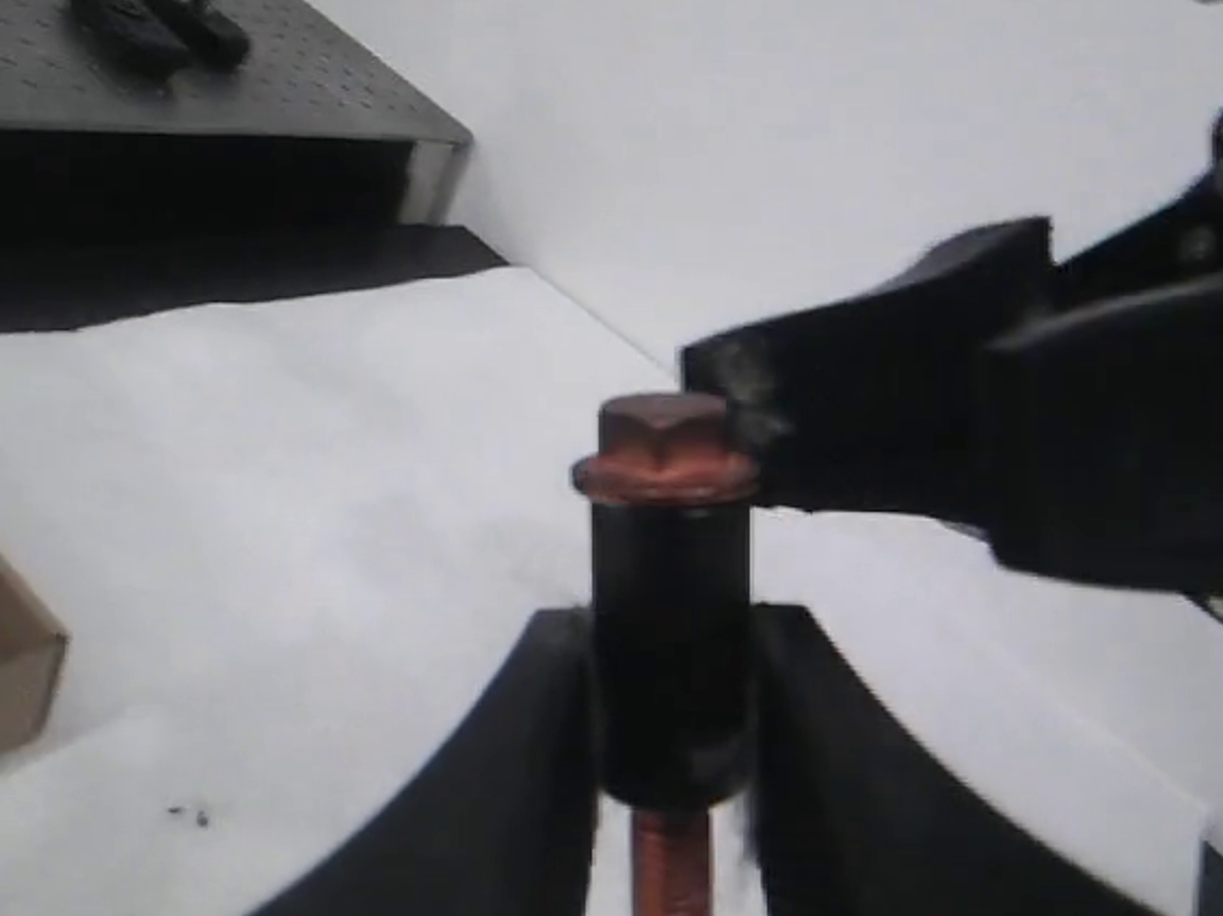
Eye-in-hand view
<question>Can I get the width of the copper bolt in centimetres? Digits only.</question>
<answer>1.5</answer>
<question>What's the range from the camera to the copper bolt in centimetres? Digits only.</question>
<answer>10.7</answer>
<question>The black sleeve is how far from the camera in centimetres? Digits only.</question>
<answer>10.6</answer>
